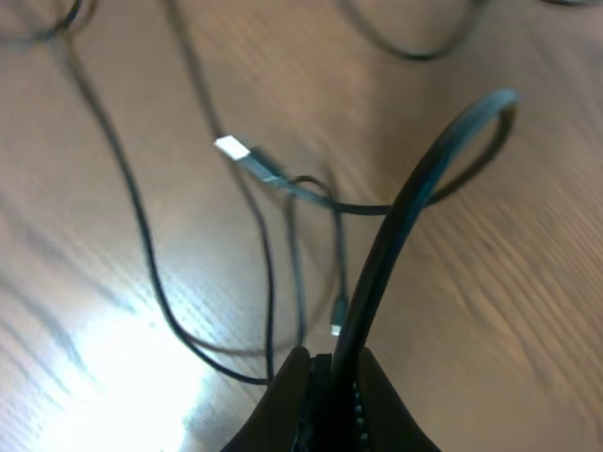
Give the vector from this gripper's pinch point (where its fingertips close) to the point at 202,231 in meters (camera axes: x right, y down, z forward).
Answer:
(-0.085, -0.029, 0.241)

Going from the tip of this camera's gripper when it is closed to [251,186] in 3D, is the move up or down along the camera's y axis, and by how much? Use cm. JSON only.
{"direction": "up", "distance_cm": 6.6}

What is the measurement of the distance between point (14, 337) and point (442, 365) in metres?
0.345

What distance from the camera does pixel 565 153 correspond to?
35.5 cm

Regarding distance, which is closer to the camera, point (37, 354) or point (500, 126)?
point (37, 354)

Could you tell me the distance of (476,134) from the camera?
35.1cm

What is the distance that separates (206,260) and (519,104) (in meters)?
0.306

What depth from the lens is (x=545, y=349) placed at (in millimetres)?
351

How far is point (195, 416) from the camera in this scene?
13.16 inches

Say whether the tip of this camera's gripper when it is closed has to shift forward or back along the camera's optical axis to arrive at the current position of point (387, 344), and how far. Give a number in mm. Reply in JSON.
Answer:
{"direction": "forward", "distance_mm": 248}

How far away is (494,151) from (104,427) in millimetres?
397

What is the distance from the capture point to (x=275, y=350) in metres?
0.338

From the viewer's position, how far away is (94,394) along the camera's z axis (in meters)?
0.331

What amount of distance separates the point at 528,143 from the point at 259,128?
0.239 metres

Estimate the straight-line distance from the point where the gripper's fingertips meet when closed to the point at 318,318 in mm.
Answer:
249

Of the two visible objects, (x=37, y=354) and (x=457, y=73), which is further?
(x=457, y=73)

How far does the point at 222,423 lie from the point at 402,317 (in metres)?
0.171

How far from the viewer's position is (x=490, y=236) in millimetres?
349

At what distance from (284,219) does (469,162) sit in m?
0.169

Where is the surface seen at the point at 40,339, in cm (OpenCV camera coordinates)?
(-20.1, 8.8, 32.9)

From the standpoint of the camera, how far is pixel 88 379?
33.0cm

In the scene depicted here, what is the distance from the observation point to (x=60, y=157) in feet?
1.087

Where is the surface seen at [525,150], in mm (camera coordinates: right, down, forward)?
(203, -69, 353)

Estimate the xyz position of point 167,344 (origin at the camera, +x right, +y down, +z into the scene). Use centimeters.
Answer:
(-10.6, 9.5, 33.4)
